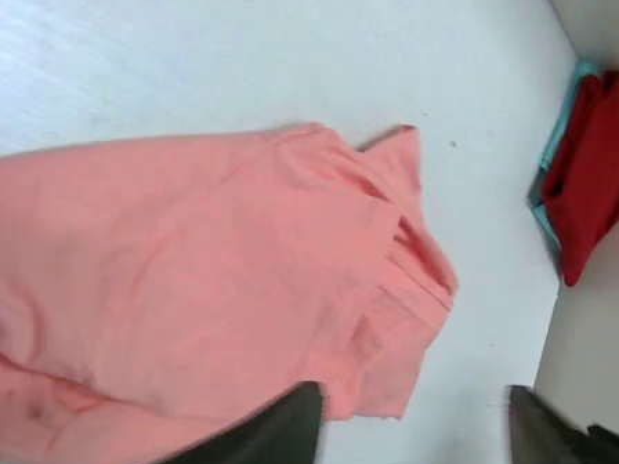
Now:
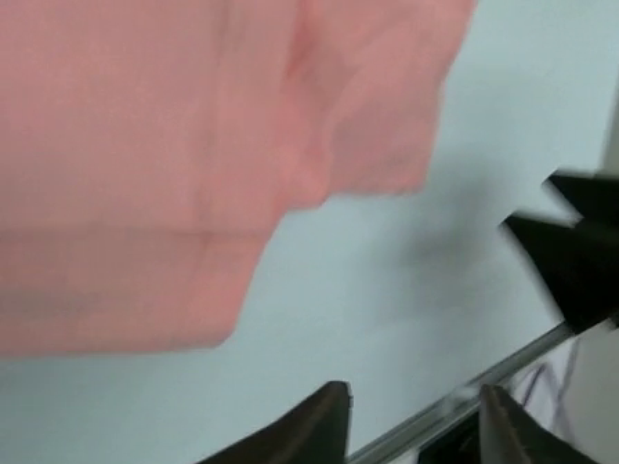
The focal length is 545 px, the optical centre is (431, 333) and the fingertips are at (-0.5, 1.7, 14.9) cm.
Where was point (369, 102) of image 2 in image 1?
[383, 361]
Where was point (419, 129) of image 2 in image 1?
[407, 378]
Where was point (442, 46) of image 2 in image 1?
[429, 332]
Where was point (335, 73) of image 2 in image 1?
[370, 345]
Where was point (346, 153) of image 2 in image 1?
[364, 390]
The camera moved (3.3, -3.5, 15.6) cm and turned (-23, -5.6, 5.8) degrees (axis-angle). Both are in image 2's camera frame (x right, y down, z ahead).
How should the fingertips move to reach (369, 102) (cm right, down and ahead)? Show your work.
In image 1: (383, 361)
Lens distortion: small
With the camera's turn undone = (383, 361) rotated by (23, 5.6, -5.8) degrees = (427, 137)
Shift in x = 427 − 369 = 58 px
Pixels from centre = 427 − 431 = -4 px
Depth = (focal length × move right − pixels from centre × move ahead) / shift = (545 × 3.3 − (-4) × 15.6) / 58 = (1798.5 − (-62.4)) / 58 = 1860.9 / 58 = 32.1 cm
Right of the camera = (x − centre x) × depth / focal length = (369 − 431) × 32.1 / 545 = -3.7 cm
Down from the camera = (y − centre y) × depth / focal length = (102 − 333) × 32.1 / 545 = -13.6 cm
Offset = (right, down, depth) − fingertips = (-3.7, -13.6, 32.1) − (-0.5, 1.7, 14.9) = (-3.2, -15.3, 17.2) cm
Is that point where the fingertips would close? no
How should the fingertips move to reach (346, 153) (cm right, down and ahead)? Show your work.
In image 1: (364, 390)
Lens distortion: small
With the camera's turn undone = (364, 390) rotated by (23, 5.6, -5.8) degrees = (412, 171)
Shift in x = 412 − 346 = 66 px
Pixels from centre = 412 − 431 = -19 px
Depth = (focal length × move right − pixels from centre × move ahead) / shift = (545 × 3.3 − (-19) × 15.6) / 66 = (1798.5 − (-296.4)) / 66 = 2094.9 / 66 = 31.7 cm
Right of the camera = (x − centre x) × depth / focal length = (346 − 431) × 31.7 / 545 = -4.9 cm
Down from the camera = (y − centre y) × depth / focal length = (153 − 333) × 31.7 / 545 = -10.5 cm
Offset = (right, down, depth) − fingertips = (-4.9, -10.5, 31.7) − (-0.5, 1.7, 14.9) = (-4.4, -12.2, 16.8) cm
Is that point where the fingertips would close? no
